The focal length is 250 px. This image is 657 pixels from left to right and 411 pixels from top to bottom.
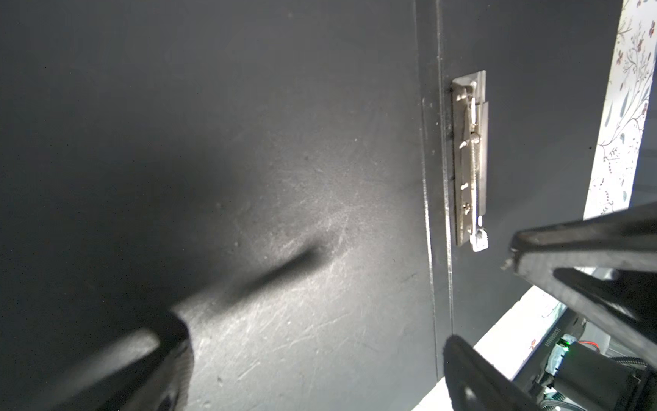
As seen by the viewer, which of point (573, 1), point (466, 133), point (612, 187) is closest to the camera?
point (466, 133)

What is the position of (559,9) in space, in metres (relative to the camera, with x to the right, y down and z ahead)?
(0.162, -0.128, 0.186)

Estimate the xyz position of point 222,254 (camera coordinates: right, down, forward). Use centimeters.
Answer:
(-4.0, 1.7, 9.5)

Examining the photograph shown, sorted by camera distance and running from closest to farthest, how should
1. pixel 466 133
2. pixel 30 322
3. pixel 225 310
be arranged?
1. pixel 30 322
2. pixel 225 310
3. pixel 466 133

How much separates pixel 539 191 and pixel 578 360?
0.236 metres

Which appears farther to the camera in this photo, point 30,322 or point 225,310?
point 225,310

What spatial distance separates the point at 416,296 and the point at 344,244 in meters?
0.073

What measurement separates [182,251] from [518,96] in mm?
219

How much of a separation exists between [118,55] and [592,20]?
0.327 meters

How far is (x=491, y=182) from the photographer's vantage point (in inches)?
7.31

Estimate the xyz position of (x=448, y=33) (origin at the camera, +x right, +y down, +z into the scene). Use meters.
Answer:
(0.060, -0.081, 0.131)

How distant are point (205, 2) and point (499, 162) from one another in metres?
0.194

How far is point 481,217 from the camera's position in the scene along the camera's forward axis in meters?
0.186

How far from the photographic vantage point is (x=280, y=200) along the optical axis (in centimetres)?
10.3

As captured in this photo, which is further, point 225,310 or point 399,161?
point 399,161

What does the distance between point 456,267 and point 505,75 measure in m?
0.121

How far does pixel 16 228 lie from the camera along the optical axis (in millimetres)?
64

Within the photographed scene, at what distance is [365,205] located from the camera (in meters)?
0.126

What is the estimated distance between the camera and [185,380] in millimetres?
88

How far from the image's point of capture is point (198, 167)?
0.085m

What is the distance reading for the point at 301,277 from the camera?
116mm

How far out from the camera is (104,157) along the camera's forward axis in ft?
0.234

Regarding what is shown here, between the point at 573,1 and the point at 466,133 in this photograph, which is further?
the point at 573,1
